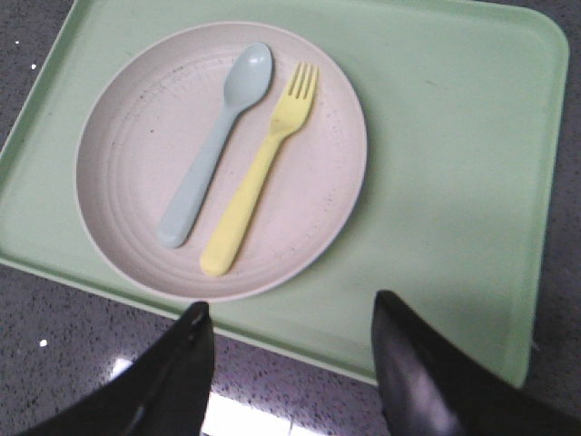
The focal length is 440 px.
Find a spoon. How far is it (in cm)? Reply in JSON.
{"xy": [247, 82], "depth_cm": 33.3}
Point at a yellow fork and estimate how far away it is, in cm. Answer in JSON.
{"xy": [295, 102], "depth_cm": 31.3}
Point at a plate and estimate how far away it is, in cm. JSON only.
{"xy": [150, 122], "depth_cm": 34.0}
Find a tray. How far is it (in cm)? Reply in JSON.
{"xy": [458, 81], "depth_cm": 30.7}
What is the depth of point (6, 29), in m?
0.402
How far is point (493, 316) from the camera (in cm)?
25.7
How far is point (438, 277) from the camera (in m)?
0.269
